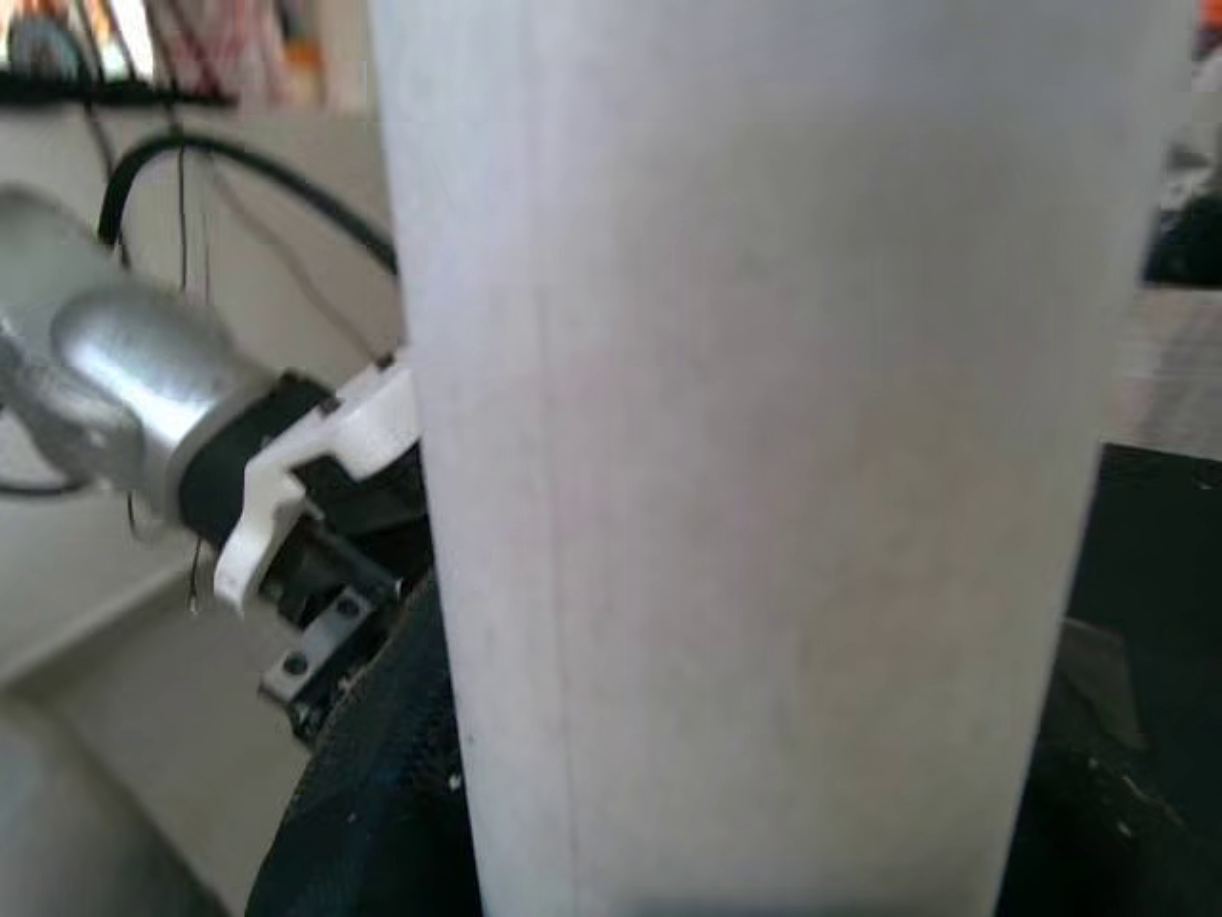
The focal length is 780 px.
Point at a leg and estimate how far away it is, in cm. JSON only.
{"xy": [764, 461], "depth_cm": 4.7}
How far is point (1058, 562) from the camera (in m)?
0.05
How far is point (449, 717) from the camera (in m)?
0.07
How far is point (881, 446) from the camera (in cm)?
4.6
